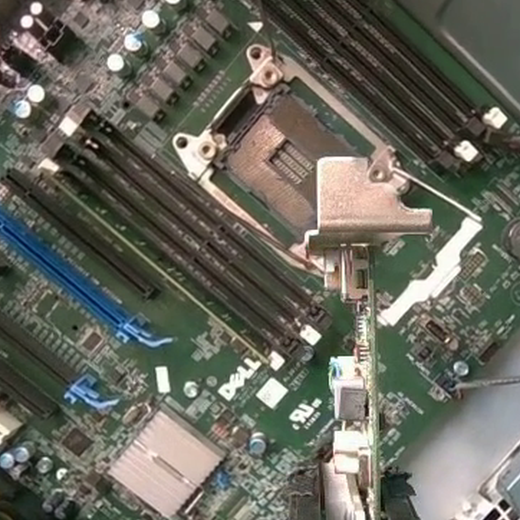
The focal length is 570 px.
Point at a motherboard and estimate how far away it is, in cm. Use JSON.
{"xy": [98, 313], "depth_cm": 28.0}
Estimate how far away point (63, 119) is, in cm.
25.8
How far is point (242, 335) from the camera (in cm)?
26.3
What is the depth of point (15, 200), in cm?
27.8
